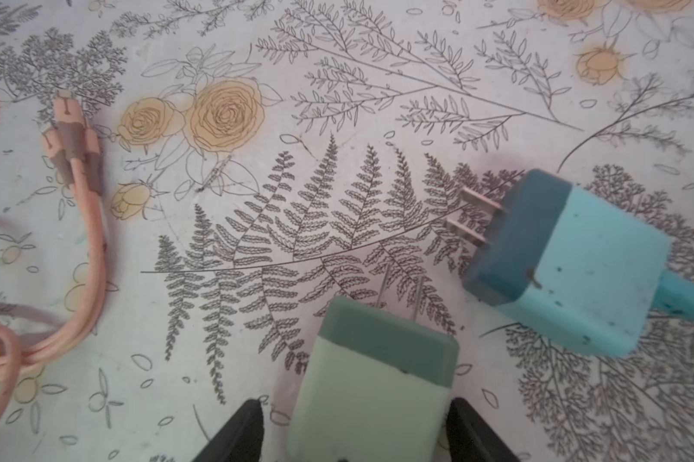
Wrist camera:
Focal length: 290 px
Is the statement 'the blue plug at column 574, row 268 is to the left of the gripper, as the camera sees it' true or false? False.
If you scatter-plot the objects' pixel coordinates on matplotlib's default y-up axes without inverting them, which of the mint-green plug at column 372, row 430 or the blue plug at column 574, row 268 is plotted higher? The mint-green plug.
If the mint-green plug at column 372, row 430 and the blue plug at column 574, row 268 got mixed up and traded places, where would the mint-green plug at column 372, row 430 sit relative to the blue plug at column 574, row 268 afterward, right or left? Right.
If y coordinates were measured upward from the bottom edge of the photo, which of the blue plug at column 574, row 268 or the mint-green plug at column 372, row 430 would have the smaller y? The mint-green plug.
